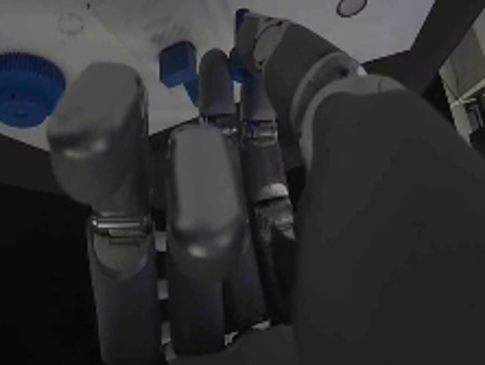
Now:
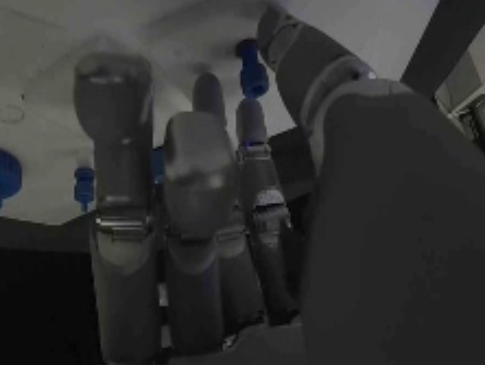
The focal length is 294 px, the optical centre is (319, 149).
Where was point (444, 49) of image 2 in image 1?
[456, 15]
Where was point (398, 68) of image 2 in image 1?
[414, 28]
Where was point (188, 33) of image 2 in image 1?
out of view
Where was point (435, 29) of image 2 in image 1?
out of view
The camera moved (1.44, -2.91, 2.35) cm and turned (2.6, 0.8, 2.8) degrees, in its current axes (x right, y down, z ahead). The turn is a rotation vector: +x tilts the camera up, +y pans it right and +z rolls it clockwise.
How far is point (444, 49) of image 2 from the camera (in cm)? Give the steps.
Same point in image 1: (456, 15)
Lens distortion: too large to triangulate
Estimated depth ~ 24.7 cm
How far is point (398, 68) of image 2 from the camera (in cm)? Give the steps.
Same point in image 1: (414, 28)
Lens distortion: too large to triangulate
Estimated depth ~ 24.3 cm
